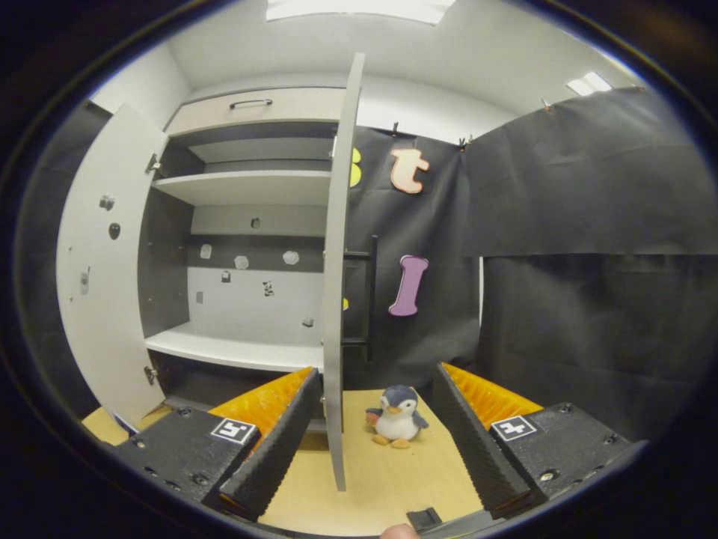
Point (498, 330) is at a depth of 84.9 centimeters.
The black handle at (370, 294) is at a depth of 23.7 centimeters.
Point (262, 228) is at a depth of 68.4 centimeters.
The small penguin toy at (398, 415) is at a depth of 53.9 centimeters.
Point (485, 360) is at a depth of 90.6 centimeters.
Point (551, 206) is at a depth of 57.0 centimeters.
